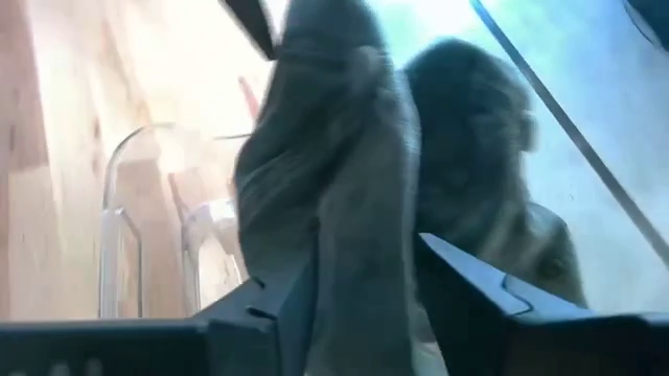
Given the gripper's current pointing direction, how far ahead of the fingertips is the bin at (146, 218)? (Unit: meters)
Approximately 0.161 metres
I want to know the distance between the gripper fingertips and the cap at (360, 240). (Unit: meters)
Approximately 0.011 metres
left/right distance from the fingertips to the bin at (146, 218)
(Unit: meters)
0.174 metres to the left
